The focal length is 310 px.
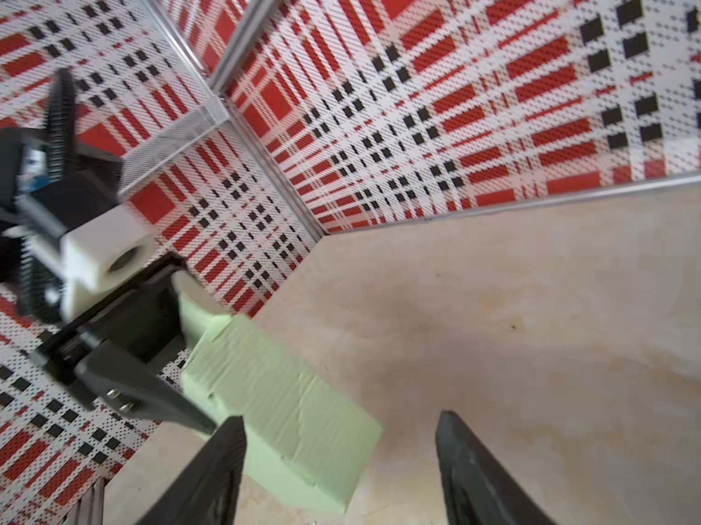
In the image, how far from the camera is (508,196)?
541 millimetres

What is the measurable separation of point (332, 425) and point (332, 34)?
0.556 metres

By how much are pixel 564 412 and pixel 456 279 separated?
20.8cm

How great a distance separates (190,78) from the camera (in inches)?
28.96

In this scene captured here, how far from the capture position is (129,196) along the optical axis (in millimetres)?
656

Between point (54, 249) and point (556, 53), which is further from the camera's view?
point (556, 53)

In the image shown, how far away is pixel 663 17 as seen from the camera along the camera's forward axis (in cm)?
31.4

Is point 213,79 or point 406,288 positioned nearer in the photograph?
point 406,288

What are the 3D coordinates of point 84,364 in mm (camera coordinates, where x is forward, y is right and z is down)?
(165, -148, 53)

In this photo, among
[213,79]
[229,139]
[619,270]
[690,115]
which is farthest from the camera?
[229,139]

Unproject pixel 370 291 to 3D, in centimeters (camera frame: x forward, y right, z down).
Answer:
(54.3, 3.4, 4.7)

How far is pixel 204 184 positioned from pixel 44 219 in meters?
0.694

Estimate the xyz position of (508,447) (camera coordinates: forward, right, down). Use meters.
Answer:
(0.260, 0.129, 0.142)

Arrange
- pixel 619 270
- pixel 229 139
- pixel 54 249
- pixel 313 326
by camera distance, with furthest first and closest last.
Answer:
pixel 229 139
pixel 313 326
pixel 619 270
pixel 54 249

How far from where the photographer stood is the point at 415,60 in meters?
0.469

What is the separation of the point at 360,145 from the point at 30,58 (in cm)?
65.7

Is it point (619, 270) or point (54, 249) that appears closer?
point (54, 249)

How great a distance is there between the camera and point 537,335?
314 mm

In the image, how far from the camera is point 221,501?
0.078 m

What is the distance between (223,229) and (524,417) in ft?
2.406

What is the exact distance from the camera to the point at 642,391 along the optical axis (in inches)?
9.35

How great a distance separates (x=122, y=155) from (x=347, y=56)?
521mm

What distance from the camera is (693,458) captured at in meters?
0.201
